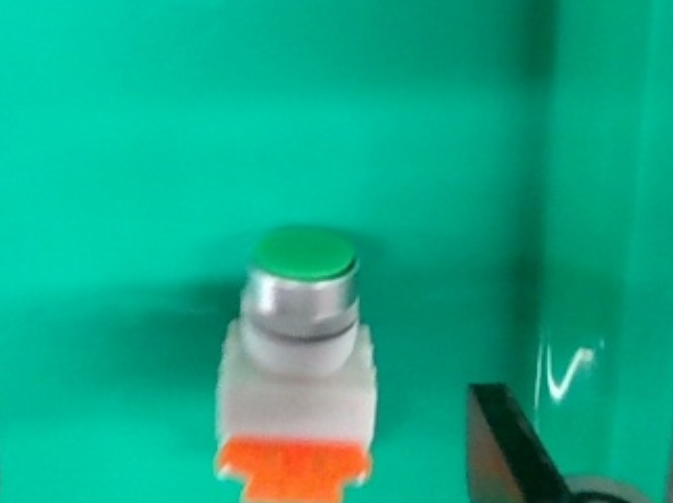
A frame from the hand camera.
Q: How much must you move, and which ways, to put your fingers on the green button?
A: 0.012 m right, 0.032 m up and 0.030 m forward from the fingertips.
